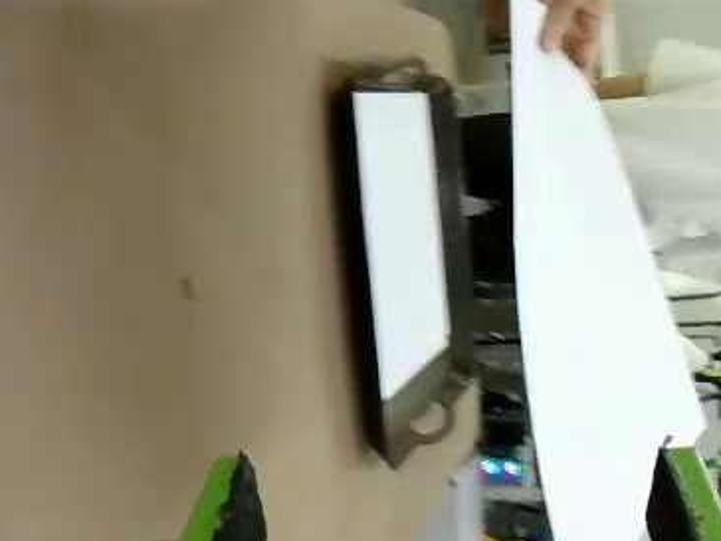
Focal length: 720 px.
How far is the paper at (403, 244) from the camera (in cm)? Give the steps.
True span ≈ 30.6 cm
Opposite edges: (390, 93), (415, 376)
Span in pixels = √((415 - 390)² + (376 - 93)²) = 284 px
Depth = focal length × true span / span in pixels = 720 × 30.6 / 284 = 77.6 cm
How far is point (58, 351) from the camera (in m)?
0.33
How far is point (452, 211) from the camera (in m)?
0.88
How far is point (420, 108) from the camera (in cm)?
82.3
